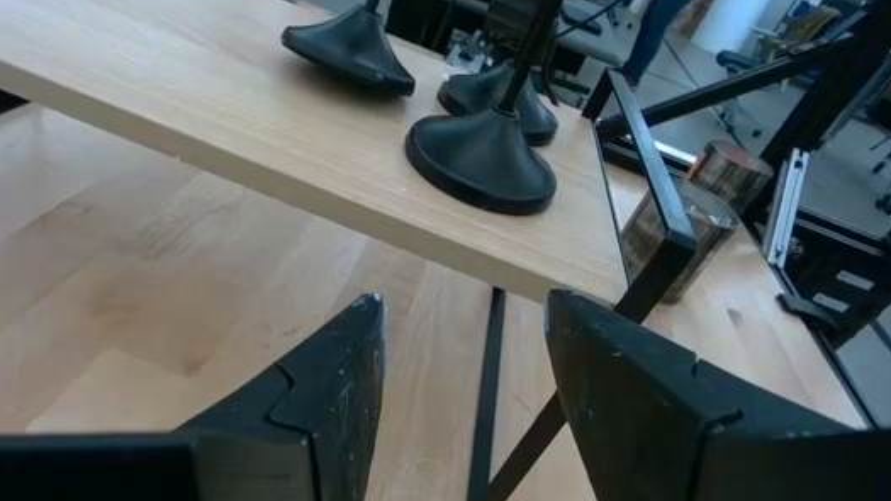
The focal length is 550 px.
Estimate how far from the lens the black frame rail at <683, 248> is. (in millimeters)
=> 169
Operator check: the black frame rail at <683, 248> left or right of TCP?
=> right
